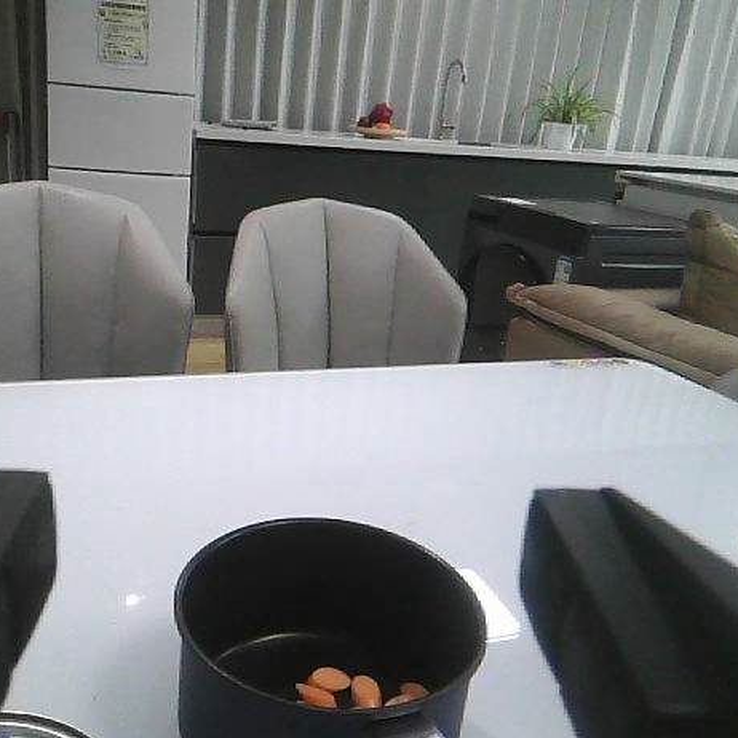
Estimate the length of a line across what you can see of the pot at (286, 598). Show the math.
Physical size ≈ 15.3 cm
Edges: (182, 642), (484, 642)
Size in pixels = 484 - 182 = 302 px
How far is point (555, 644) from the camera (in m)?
0.09
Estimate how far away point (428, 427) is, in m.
0.90
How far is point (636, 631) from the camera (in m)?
0.08
